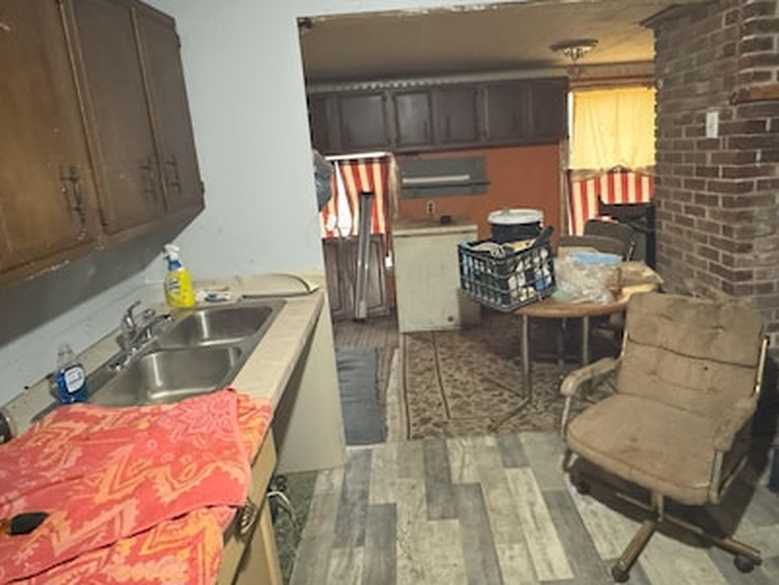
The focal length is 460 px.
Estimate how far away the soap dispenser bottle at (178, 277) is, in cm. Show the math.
Edge pixels: (169, 244), (183, 310)
Physical size ≈ 31.5 cm
Size in the image = √((183 - 169)² + (310 - 244)²) = 67 px
Distance = focal length × physical size / size in the image = 460 × 31.5 / 67 = 216.3 cm
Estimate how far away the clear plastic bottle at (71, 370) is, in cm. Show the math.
Edge pixels: (65, 343), (69, 404)
Physical size ≈ 19.4 cm
Size in the image = √((69 - 65)² + (404 - 343)²) = 61 px
Distance = focal length × physical size / size in the image = 460 × 19.4 / 61 = 146.3 cm
